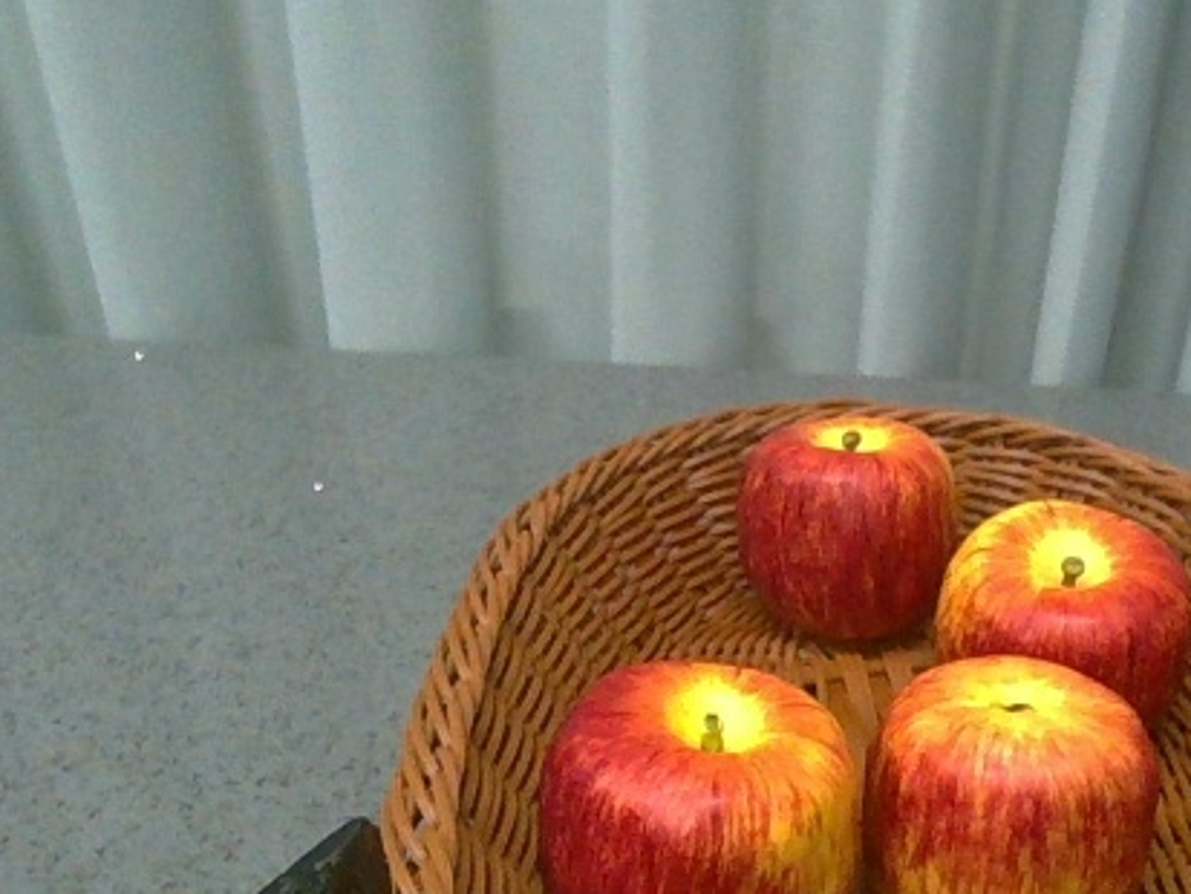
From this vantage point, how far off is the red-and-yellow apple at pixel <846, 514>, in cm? 34.1 centimeters
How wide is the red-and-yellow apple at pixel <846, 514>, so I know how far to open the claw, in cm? 6.7 centimeters
